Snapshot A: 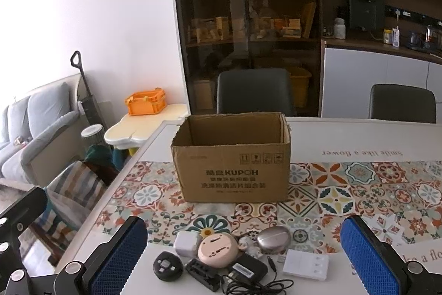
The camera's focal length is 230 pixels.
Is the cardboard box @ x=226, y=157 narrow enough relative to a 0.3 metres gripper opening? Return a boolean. true
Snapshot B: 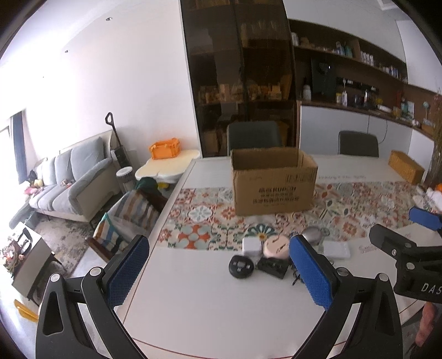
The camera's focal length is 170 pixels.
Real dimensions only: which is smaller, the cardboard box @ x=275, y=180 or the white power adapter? white power adapter
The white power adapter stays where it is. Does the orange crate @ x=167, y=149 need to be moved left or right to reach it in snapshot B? right
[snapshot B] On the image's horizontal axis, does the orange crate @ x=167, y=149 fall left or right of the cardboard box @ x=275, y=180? left
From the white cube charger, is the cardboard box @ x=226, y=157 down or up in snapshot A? up
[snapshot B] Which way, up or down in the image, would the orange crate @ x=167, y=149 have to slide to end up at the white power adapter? down
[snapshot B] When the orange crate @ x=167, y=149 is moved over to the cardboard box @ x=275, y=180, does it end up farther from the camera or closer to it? closer
